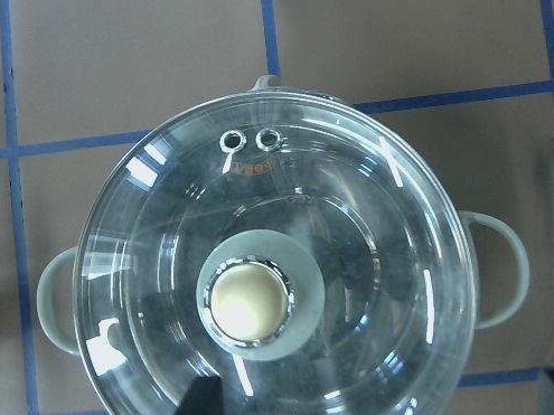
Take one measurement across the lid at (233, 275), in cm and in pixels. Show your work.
Physical span ≈ 23.9 cm
Opposite edges: (77, 275), (472, 275)
Span in pixels = 472 − 77 = 395 px
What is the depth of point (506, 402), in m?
0.427
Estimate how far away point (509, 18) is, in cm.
44.5
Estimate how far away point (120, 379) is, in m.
0.317
